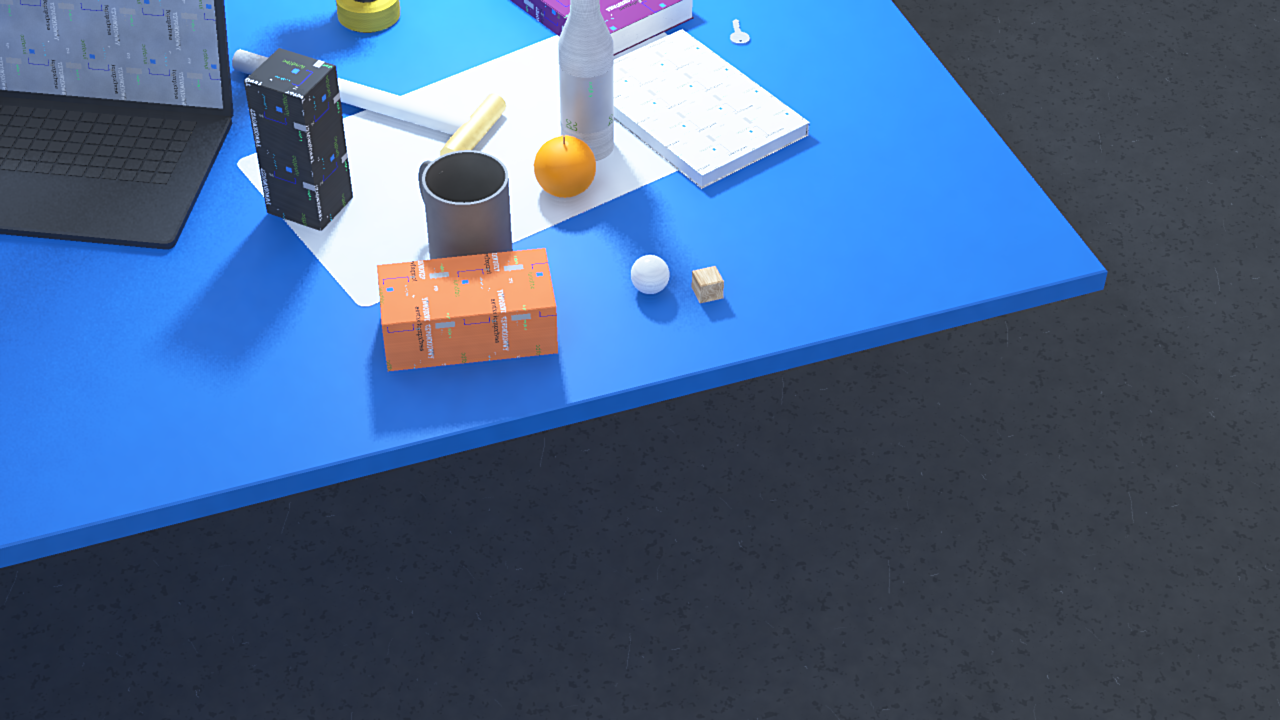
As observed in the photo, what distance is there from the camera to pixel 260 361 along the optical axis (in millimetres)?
1856

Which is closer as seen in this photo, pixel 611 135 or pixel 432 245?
pixel 432 245

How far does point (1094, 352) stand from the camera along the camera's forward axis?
2.900m

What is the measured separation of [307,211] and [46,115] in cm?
36.6

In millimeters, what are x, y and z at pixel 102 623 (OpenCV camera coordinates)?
(-723, 354, 2518)

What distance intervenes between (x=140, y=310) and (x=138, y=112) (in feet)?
1.056

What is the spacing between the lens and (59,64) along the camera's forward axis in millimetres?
2113

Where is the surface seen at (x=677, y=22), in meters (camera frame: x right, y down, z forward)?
(0.045, -0.410, 2.271)

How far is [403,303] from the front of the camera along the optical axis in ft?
5.981

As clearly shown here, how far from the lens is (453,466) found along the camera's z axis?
2.724 meters

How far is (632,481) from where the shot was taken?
8.874 ft

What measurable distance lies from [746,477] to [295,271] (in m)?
0.954

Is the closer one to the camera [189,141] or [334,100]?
[334,100]

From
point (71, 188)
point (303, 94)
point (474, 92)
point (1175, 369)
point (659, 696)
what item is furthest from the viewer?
point (1175, 369)

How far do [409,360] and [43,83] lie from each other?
2.039ft

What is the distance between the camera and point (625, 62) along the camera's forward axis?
7.166 feet

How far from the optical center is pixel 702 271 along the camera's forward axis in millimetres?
1916
